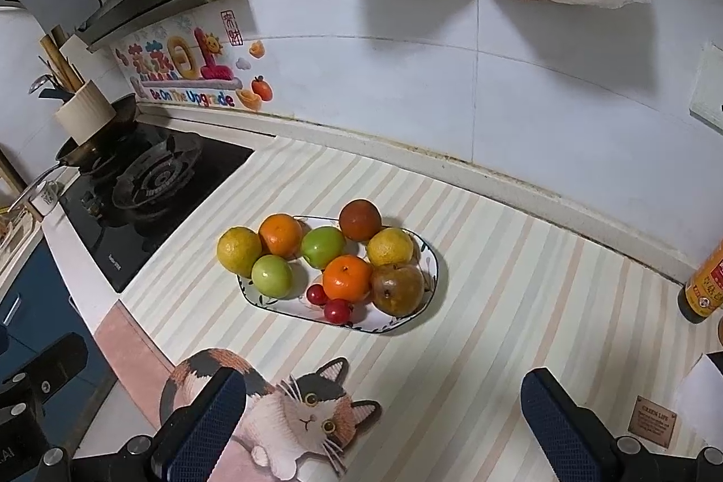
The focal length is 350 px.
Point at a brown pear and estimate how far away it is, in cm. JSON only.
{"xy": [397, 288], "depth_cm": 37.6}
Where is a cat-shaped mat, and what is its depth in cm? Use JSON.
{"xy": [277, 412], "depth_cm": 38.2}
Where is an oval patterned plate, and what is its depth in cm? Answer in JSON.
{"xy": [384, 320], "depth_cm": 42.0}
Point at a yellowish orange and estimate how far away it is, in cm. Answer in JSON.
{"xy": [239, 248], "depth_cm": 42.5}
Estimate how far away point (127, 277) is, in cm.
52.7
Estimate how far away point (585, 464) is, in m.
0.068
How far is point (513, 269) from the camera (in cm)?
45.4
